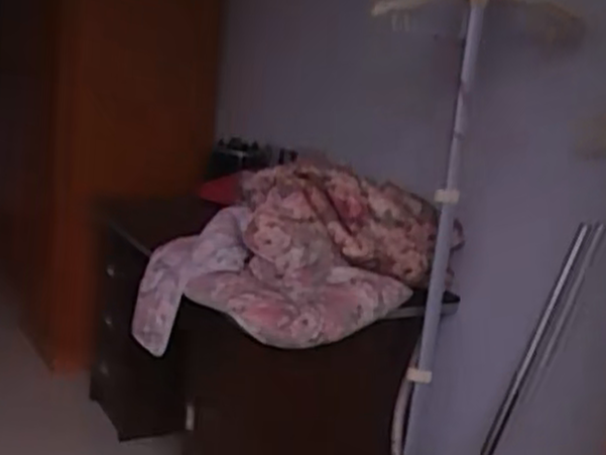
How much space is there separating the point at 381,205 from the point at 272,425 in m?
0.720

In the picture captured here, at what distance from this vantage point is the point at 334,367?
2.147 meters

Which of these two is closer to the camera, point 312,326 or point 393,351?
point 312,326

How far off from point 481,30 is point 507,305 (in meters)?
0.656

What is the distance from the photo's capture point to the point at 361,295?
1.815 meters

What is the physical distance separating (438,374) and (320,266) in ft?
1.379

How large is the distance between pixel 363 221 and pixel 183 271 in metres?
0.446

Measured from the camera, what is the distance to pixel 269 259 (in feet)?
6.140

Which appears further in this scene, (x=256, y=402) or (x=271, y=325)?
(x=256, y=402)

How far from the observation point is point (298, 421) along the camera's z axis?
7.143 ft

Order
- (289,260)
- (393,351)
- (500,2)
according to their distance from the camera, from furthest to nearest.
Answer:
1. (393,351)
2. (289,260)
3. (500,2)

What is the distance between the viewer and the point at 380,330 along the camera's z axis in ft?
6.764

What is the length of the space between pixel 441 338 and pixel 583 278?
14.88 inches

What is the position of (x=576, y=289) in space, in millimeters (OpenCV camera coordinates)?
(632, 145, 1866)

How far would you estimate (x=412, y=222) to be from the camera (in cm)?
194.6

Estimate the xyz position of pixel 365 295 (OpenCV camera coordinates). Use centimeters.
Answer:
(14.1, 15.6, 181.9)

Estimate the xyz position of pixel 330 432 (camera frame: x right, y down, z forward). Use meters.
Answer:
(0.072, 0.554, 2.133)

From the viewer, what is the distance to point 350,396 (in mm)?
2125

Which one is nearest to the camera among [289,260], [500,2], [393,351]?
[500,2]

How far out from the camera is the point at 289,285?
178.7 cm

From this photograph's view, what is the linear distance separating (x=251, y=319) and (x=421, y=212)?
53.8 centimetres

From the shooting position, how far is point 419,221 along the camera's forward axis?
195.9 centimetres
